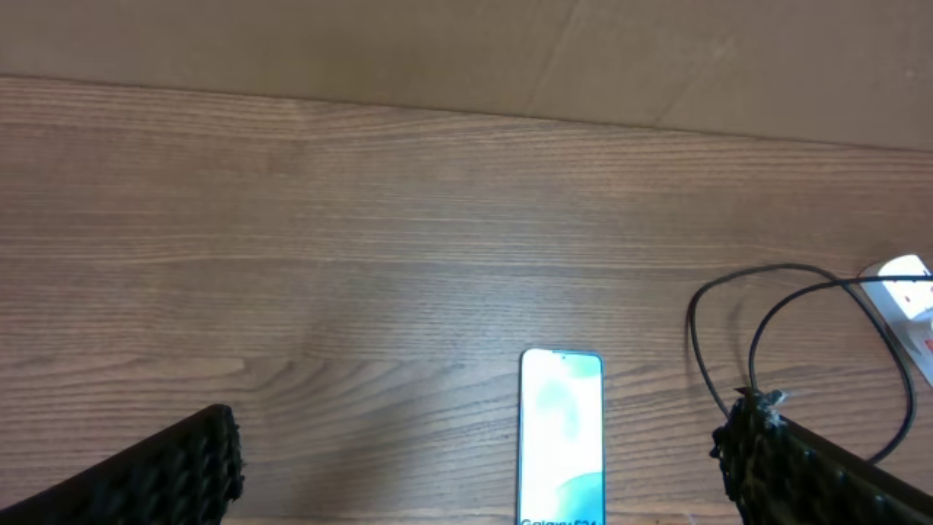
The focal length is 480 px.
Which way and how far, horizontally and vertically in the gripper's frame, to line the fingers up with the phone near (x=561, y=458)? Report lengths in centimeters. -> 8.1 cm right; 25.8 cm down.
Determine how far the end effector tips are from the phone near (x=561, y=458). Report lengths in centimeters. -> 34.9 cm.
